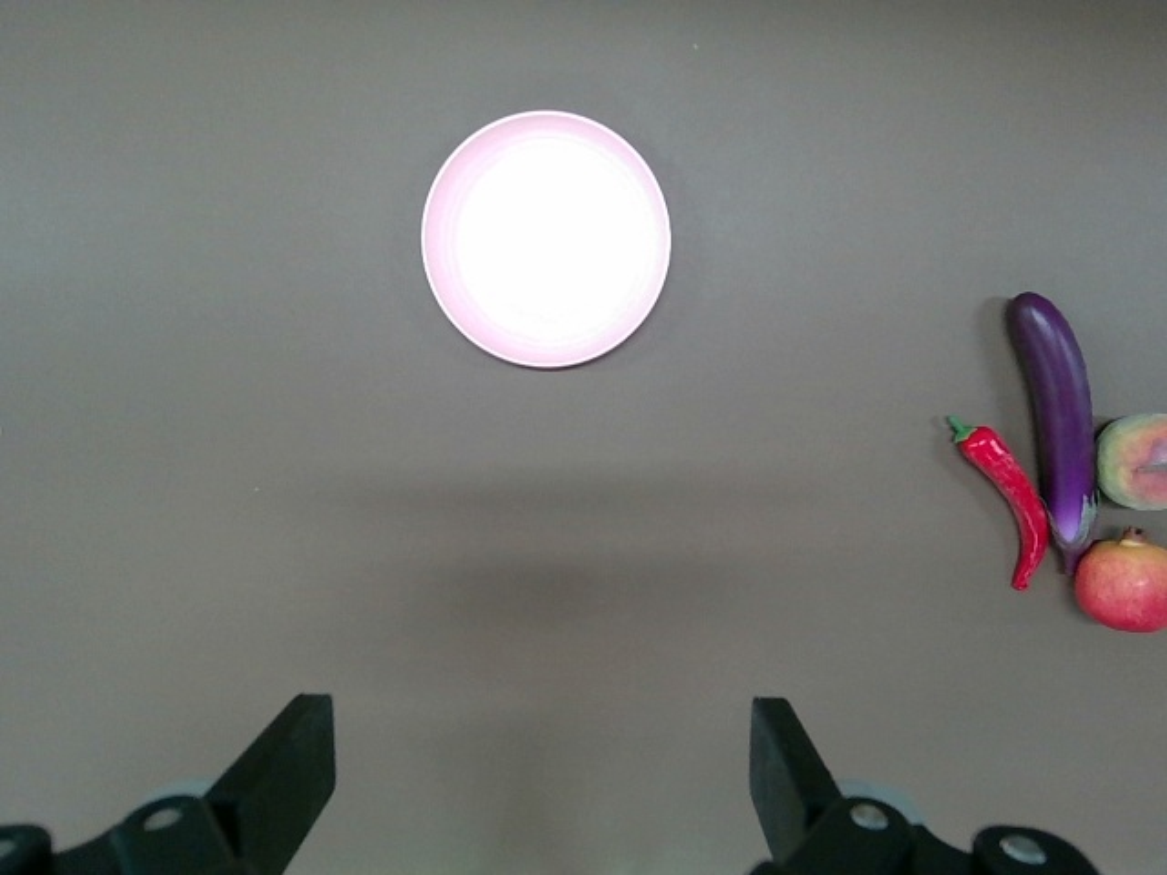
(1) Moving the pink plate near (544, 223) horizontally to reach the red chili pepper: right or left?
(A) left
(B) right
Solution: (B)
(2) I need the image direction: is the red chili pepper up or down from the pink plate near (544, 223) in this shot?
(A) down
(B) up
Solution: (A)
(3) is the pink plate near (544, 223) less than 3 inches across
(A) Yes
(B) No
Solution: (B)
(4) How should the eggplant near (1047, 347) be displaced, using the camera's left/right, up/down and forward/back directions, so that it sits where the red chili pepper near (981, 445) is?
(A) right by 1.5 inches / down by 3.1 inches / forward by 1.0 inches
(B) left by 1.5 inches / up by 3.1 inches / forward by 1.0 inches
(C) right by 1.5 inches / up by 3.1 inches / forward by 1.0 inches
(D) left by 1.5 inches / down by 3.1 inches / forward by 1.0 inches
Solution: (D)
